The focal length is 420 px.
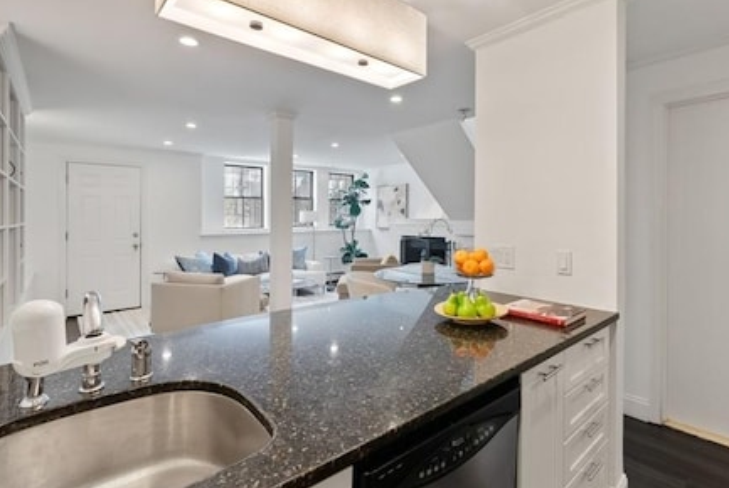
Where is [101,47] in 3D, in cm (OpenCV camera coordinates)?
(-161, -122, 272)

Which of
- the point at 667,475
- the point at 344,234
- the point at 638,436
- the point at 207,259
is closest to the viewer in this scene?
the point at 667,475

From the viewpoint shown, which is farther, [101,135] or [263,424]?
[101,135]

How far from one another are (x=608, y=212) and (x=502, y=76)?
3.14ft

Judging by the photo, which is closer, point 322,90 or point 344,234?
point 322,90

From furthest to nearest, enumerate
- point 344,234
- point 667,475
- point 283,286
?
1. point 344,234
2. point 283,286
3. point 667,475

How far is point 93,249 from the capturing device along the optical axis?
6.39 meters

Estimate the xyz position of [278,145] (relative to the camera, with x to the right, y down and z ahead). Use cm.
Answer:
(-83, -99, 425)

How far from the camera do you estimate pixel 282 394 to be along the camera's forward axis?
1.06 metres

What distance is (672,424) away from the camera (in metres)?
2.56

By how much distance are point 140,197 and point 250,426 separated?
6.61m

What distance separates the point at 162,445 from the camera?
3.73 feet

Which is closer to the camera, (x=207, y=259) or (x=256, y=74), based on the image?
(x=256, y=74)

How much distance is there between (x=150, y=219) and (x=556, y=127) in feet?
21.0

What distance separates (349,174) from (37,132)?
5.29 m

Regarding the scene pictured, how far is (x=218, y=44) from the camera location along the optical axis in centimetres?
259

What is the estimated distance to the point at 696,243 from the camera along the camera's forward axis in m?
2.46

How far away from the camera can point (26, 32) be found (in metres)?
2.55

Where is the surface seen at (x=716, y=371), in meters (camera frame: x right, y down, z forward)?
(2.13, 0.76, 2.40)

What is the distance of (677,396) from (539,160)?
1.84m

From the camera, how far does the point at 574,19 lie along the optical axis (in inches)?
74.5

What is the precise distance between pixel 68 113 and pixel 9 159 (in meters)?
1.44

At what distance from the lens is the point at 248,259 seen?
7.15 metres
